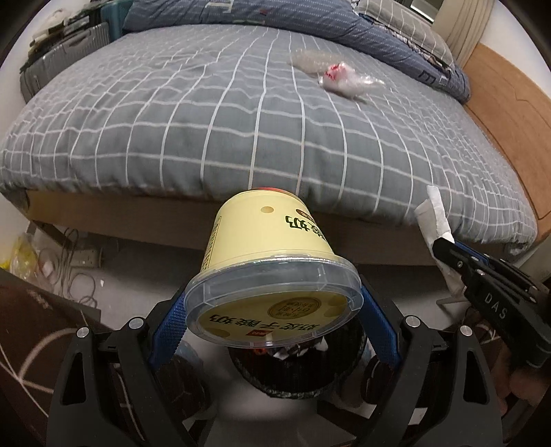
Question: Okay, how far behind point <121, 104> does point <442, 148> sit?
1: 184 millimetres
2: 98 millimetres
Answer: 2

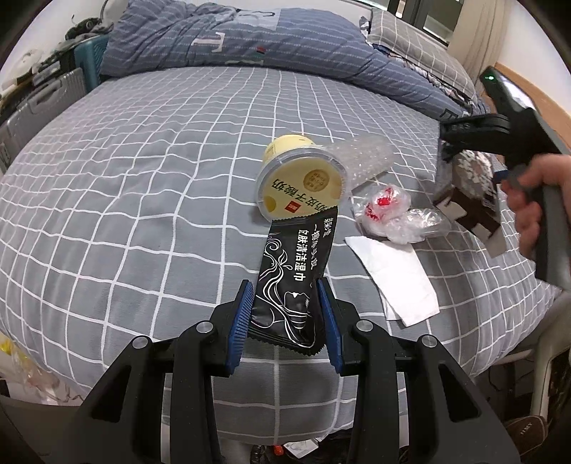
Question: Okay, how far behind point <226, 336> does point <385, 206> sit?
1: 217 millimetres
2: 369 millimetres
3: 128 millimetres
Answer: 3

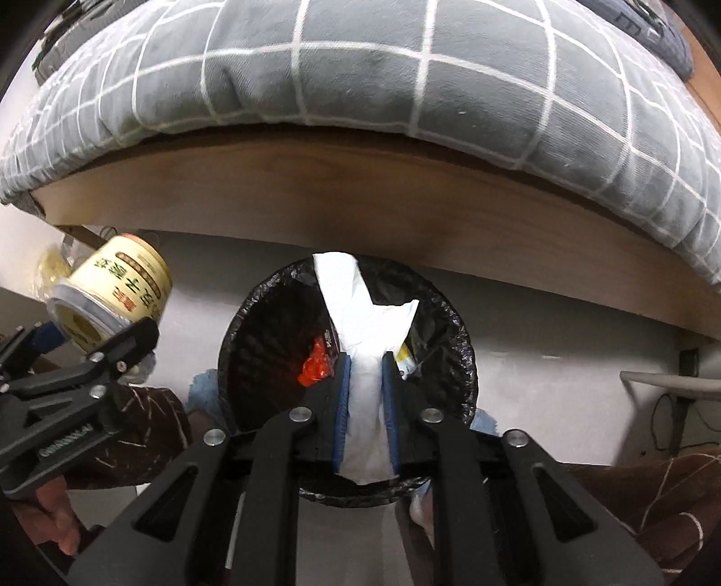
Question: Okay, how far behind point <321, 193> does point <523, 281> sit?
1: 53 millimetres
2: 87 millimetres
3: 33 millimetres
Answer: 2

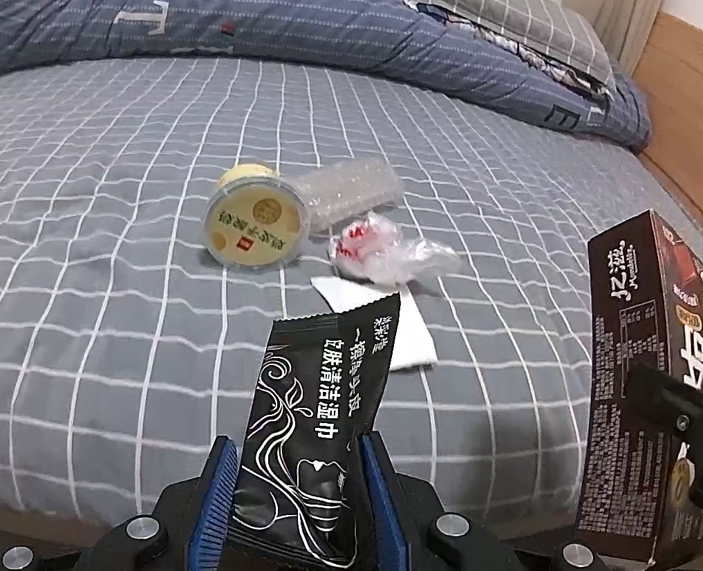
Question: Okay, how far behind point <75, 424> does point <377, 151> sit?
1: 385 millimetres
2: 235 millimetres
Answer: 1

